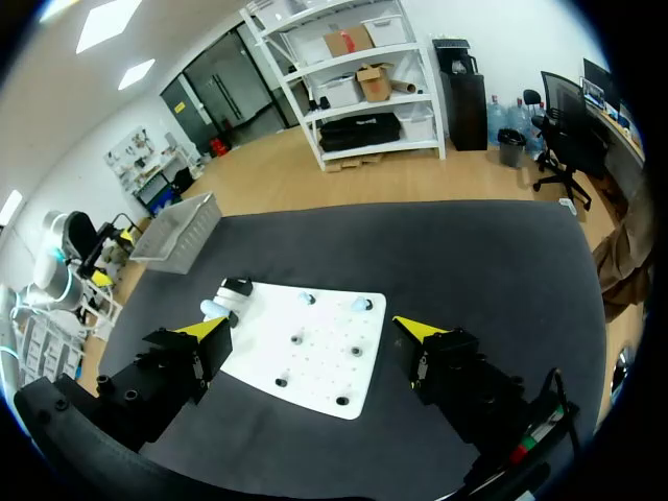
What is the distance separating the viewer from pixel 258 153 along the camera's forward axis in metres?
3.180

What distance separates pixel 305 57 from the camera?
144.3 cm

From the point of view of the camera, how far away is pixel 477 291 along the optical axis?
222mm

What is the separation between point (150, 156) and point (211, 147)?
1322 millimetres

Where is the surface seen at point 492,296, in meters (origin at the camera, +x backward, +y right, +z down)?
(-0.208, 0.215, 0.066)

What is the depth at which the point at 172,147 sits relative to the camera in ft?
11.011

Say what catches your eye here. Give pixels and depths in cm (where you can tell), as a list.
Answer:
- board [318, 370]: 23.3 cm
- box [179, 233]

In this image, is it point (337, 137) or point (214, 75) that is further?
point (214, 75)

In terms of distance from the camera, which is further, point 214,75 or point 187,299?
point 214,75

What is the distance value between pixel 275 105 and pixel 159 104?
256.9cm

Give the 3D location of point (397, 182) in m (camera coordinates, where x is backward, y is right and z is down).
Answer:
(-1.573, 0.590, -0.471)

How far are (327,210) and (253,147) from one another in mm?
3728

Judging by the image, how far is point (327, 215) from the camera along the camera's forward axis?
0.425m

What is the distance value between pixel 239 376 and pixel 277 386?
65 millimetres

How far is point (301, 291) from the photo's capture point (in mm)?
322

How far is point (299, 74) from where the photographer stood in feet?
4.514

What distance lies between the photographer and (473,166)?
1.367 m

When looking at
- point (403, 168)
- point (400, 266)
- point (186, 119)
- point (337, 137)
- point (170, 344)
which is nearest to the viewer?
point (170, 344)
